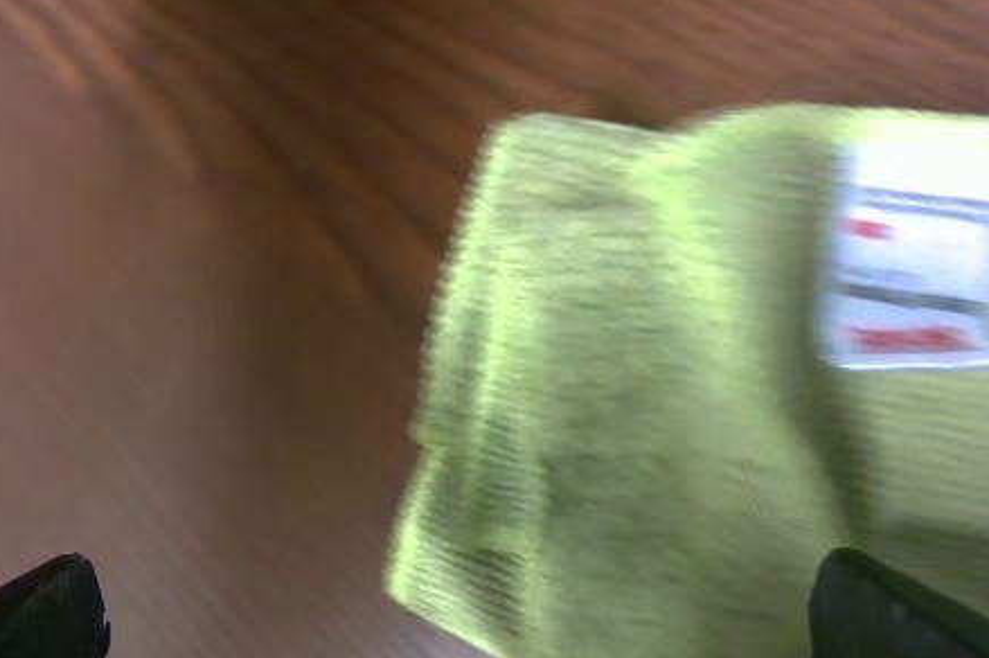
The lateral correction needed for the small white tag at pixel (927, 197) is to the right.
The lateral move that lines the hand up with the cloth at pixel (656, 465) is 3.9 centimeters right.
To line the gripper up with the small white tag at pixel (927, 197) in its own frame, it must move 4.0 centimeters up.
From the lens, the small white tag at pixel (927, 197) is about 13.1 centimeters away.
